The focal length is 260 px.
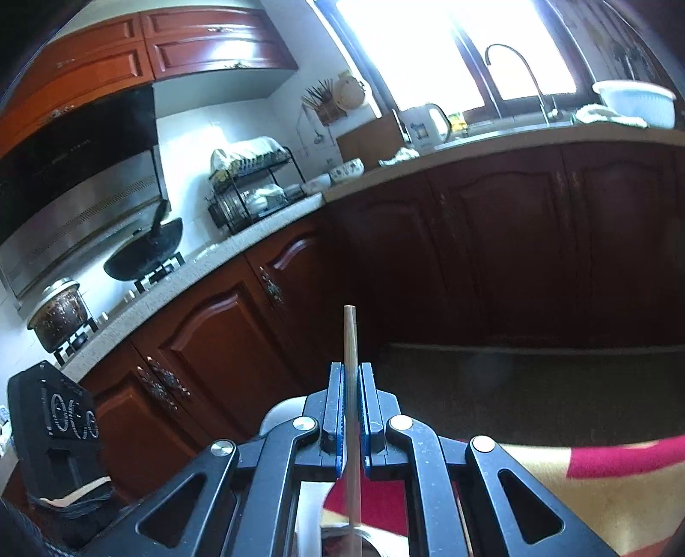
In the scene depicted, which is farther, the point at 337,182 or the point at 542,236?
the point at 337,182

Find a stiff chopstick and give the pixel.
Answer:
[350,334]

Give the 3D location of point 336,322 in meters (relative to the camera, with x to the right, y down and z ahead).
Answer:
(-0.031, 0.069, 0.983)

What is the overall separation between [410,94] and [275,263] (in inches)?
45.22

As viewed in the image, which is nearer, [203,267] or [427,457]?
[427,457]

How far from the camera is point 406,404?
2.991 ft

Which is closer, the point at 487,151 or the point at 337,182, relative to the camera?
the point at 487,151

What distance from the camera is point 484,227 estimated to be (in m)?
0.67

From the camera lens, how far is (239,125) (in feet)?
3.95

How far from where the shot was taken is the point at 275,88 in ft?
4.02

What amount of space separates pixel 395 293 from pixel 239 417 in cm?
70.9

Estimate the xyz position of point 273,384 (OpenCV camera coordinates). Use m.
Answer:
(-0.220, 0.245, 0.766)

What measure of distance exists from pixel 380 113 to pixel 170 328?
4.509 feet

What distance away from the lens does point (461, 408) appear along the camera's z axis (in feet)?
2.60

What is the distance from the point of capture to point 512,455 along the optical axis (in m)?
0.17

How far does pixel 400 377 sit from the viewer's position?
1041 mm

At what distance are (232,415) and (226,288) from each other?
35.8cm

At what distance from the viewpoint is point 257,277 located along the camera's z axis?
738 mm
